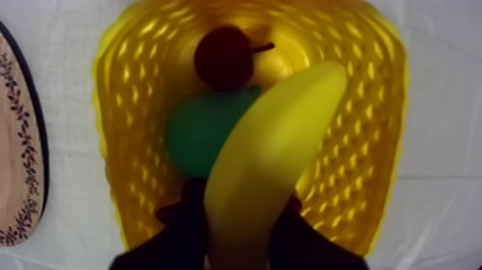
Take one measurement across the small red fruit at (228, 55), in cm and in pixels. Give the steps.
True size ≈ 4.5 cm
Opposite edges: (207, 85), (244, 34)
Size in the image = sqrt((244 - 207)^2 + (85 - 34)^2) = 63 px
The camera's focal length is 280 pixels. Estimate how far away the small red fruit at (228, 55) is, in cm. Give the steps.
Depth = focal length * true size / size in the image = 280 * 4.5 / 63 = 20.0 cm
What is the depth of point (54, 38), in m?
0.194
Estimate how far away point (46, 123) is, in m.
0.215
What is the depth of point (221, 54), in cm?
18.7
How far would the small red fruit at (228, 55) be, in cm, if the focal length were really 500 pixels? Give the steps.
Depth = focal length * true size / size in the image = 500 * 4.5 / 63 = 35.7 cm
